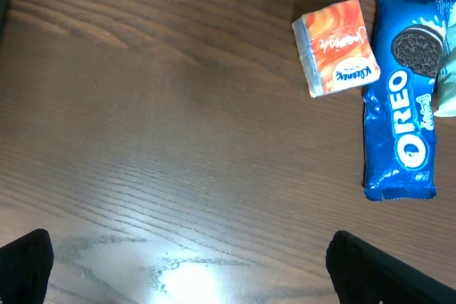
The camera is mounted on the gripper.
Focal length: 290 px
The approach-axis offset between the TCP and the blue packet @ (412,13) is 19.9 centimetres.
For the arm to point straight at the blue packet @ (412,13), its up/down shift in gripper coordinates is 6.5 centimetres up.
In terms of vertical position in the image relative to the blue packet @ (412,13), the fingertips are further down.
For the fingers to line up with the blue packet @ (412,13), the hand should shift 19.2 centimetres right.
